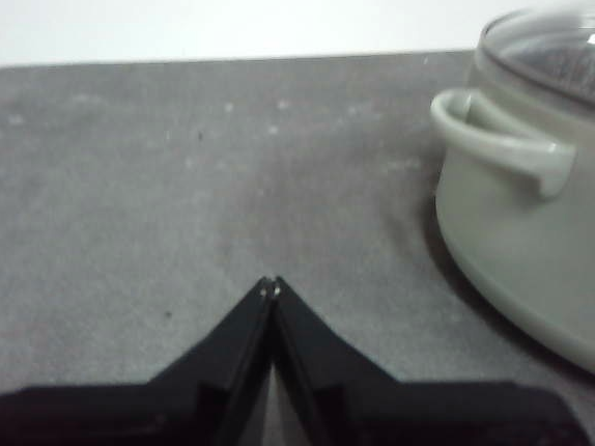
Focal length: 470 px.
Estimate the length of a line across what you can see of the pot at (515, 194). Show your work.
Actual size ≈ 18.5 cm
Edge pixels: (513, 15), (513, 321)
Size in the image = 321 - 15 = 306 px
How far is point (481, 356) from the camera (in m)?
0.255
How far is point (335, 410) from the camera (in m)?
0.061
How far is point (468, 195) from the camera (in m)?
0.260
